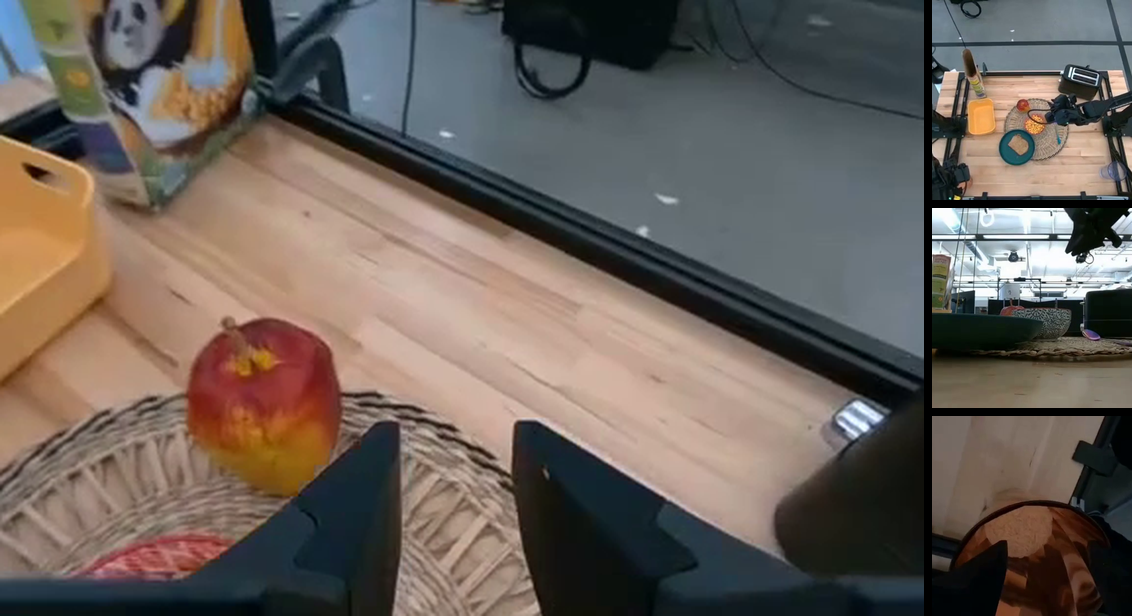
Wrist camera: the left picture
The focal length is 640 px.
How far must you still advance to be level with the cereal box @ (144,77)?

38.4 centimetres

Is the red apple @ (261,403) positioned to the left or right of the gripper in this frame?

Left

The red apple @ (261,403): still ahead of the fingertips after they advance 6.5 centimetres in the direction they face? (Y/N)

Y

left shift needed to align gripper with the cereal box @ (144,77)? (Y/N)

Y

